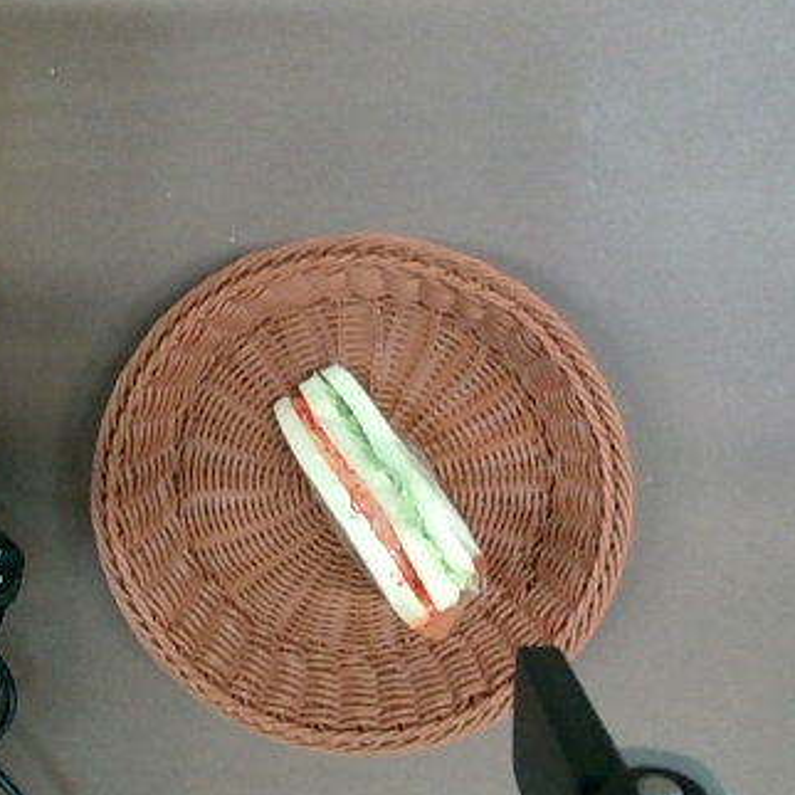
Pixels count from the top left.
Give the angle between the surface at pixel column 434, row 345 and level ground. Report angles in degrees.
5
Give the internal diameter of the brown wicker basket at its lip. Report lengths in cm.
27.2
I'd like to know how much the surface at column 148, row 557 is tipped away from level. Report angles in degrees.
56
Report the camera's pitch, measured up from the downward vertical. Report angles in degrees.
13
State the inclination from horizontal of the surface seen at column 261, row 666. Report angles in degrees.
53
